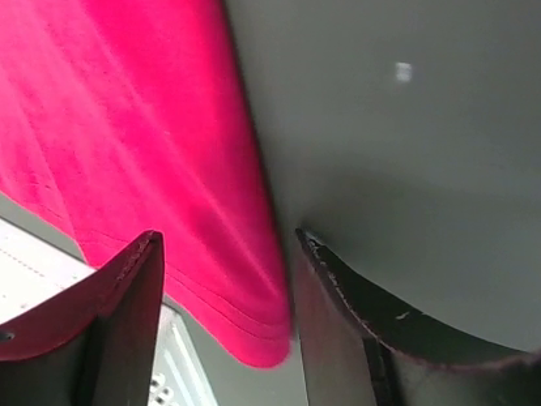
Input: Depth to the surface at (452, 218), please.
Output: 11.3 centimeters
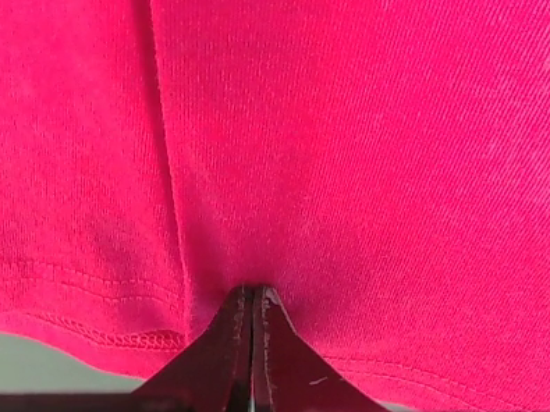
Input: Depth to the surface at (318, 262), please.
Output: 12.9 centimeters
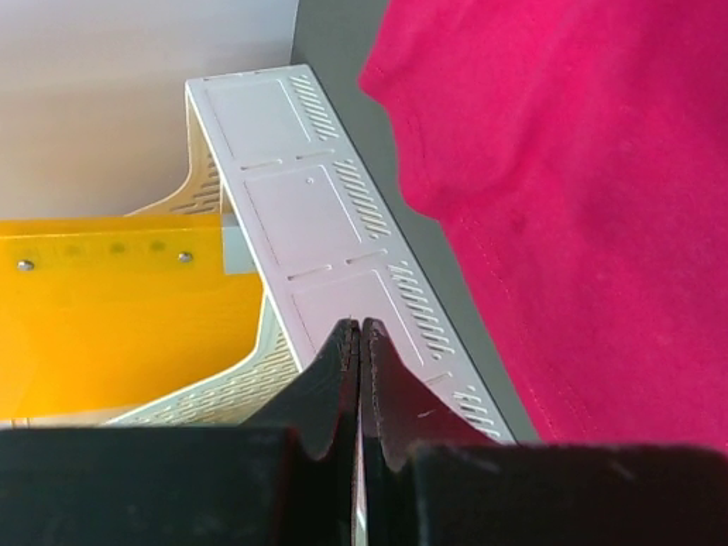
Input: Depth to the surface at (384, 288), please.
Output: 31.3 centimeters
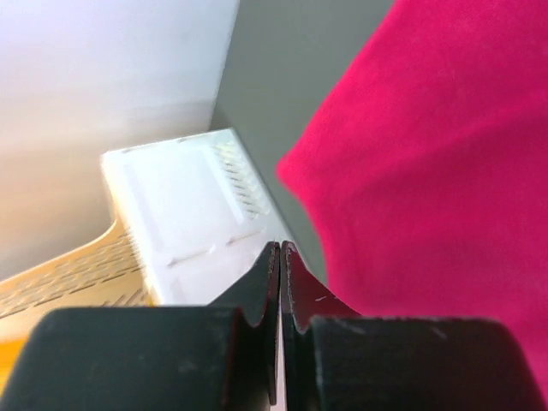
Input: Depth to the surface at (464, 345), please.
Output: 3.2 centimeters
